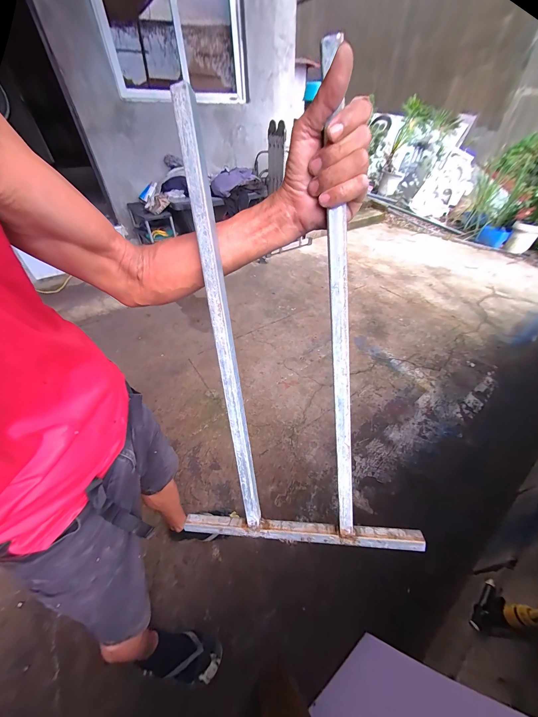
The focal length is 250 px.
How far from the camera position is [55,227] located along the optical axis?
0.237 meters

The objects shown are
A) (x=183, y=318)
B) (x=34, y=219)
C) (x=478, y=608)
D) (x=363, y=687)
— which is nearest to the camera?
(x=34, y=219)

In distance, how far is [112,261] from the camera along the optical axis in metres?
0.302

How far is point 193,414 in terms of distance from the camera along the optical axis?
146.6cm

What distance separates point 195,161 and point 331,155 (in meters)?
0.145

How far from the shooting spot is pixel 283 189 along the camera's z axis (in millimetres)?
275

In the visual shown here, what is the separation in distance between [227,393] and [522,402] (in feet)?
6.270

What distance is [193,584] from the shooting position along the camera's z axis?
0.930m

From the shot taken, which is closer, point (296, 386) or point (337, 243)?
point (337, 243)

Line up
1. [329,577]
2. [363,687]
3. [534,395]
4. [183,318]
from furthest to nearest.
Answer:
1. [183,318]
2. [534,395]
3. [329,577]
4. [363,687]

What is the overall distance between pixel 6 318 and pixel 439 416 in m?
1.770

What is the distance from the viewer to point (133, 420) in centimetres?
52.3

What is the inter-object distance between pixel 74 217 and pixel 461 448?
5.518 feet

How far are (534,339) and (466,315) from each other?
46.3 centimetres

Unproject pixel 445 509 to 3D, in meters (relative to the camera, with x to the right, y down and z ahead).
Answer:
(0.744, 0.638, 1.041)

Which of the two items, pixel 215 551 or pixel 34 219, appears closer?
pixel 34 219

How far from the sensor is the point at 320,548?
1.007 metres

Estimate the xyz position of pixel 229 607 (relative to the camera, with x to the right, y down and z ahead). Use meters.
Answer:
(-0.139, 0.886, 0.879)

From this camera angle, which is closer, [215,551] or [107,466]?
[107,466]

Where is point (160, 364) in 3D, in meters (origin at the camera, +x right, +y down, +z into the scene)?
(-0.799, 0.045, 1.814)

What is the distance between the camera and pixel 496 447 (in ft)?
4.099

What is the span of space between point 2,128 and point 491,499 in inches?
62.99

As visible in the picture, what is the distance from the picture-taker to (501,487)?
1064mm
